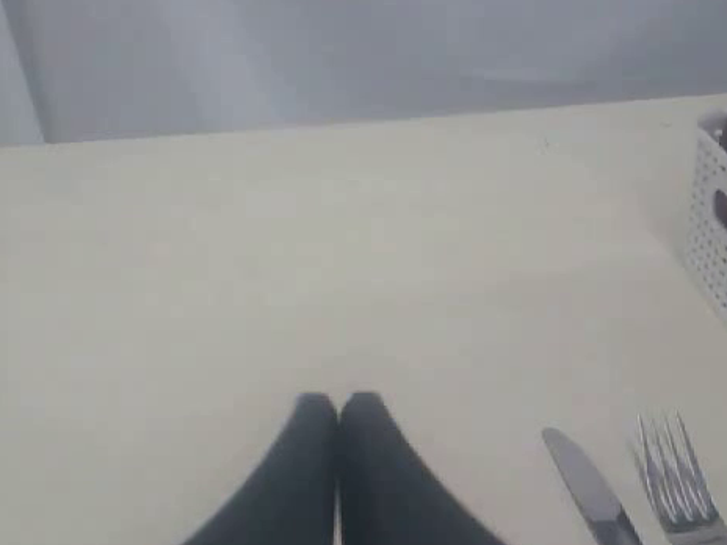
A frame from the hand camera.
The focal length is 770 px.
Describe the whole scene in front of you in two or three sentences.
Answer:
A pale, mostly empty tabletop stretches out in front of a plain grey backdrop. A knife and a fork lie near the lower right corner, and part of a white container with small holes shows at the right edge. The dark fingers of my gripper reach in from the bottom of the view.
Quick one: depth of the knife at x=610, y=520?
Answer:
34.6 centimeters
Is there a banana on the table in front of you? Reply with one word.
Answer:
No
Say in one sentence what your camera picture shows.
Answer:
My dark gripper fingers are over a pale table with a knife and fork at the lower right and part of a white perforated basket at the right edge.
